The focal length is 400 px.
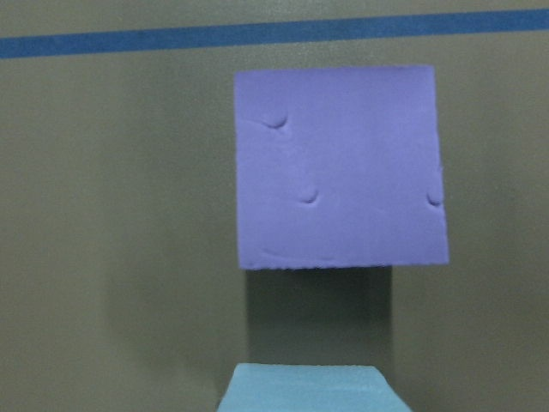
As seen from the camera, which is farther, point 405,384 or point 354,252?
point 405,384

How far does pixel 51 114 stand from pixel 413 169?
16.2 centimetres

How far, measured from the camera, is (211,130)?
0.18 metres

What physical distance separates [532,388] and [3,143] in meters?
0.26

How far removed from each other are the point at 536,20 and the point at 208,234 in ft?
0.59

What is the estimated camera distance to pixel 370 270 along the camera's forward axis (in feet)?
0.57

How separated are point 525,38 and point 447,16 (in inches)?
1.44

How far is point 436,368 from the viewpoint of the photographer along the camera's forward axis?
0.555ft

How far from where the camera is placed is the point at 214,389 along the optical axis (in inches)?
6.72

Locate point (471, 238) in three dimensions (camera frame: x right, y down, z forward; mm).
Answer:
(86, 15, 173)

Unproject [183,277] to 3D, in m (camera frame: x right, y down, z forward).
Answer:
(-0.040, 0.032, 0.175)

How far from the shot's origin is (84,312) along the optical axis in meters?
0.17

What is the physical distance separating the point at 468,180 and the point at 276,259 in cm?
10.8

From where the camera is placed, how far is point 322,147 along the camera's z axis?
11.8 centimetres

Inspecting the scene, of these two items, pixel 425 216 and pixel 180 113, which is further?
pixel 180 113

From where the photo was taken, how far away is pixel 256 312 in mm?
173

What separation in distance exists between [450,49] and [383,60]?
31 millimetres

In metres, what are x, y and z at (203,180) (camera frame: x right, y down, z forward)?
(-0.032, -0.011, 0.178)

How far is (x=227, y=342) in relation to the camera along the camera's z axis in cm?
17.2

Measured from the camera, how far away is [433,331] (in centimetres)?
17.0
